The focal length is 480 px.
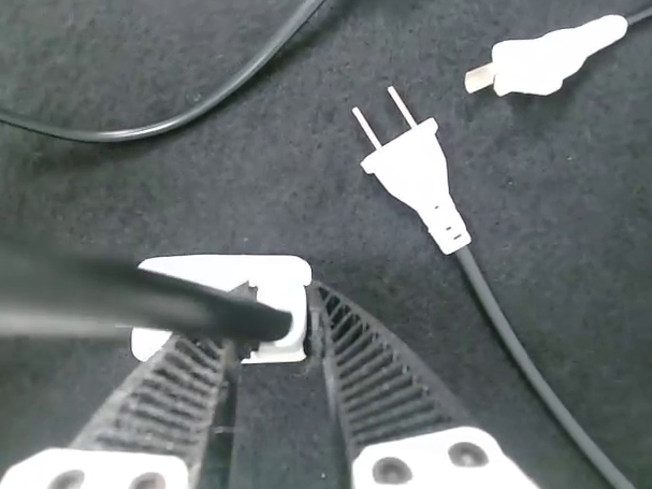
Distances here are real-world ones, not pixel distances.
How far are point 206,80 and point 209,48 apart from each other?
0.010 meters

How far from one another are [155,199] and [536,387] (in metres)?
0.137

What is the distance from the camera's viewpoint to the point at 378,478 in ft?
0.252

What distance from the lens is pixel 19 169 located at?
16.1cm

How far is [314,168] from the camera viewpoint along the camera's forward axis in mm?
159

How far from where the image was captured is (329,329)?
0.114 m

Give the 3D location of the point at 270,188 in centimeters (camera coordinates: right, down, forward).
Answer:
(-1.8, -1.8, 15.9)

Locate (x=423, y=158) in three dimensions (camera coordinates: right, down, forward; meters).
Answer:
(0.031, -0.027, 0.152)

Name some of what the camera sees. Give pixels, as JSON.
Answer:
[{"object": "white socket block", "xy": [209, 282]}, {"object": "black lead", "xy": [63, 298]}]

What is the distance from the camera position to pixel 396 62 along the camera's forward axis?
159 millimetres

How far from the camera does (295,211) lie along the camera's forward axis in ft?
0.521

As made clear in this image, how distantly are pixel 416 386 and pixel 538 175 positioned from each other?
9.6 centimetres

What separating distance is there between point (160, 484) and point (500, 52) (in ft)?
0.487

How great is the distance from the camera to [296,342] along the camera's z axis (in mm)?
121

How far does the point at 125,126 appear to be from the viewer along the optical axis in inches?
6.30
